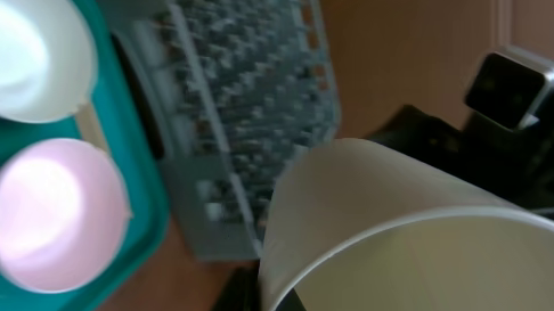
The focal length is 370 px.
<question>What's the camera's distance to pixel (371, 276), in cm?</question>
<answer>Roughly 12.5 centimeters from the viewpoint.</answer>
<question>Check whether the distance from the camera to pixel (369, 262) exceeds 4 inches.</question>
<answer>Yes</answer>
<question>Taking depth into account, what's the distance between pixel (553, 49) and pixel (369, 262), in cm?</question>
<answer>roughly 84.5 centimeters</answer>
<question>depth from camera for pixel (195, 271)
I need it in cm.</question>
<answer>50.2 centimeters from the camera.</answer>
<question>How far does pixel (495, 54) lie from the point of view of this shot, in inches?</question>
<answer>Estimated at 9.6 inches.</answer>
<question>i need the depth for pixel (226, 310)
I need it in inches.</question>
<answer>That's 2.7 inches.</answer>
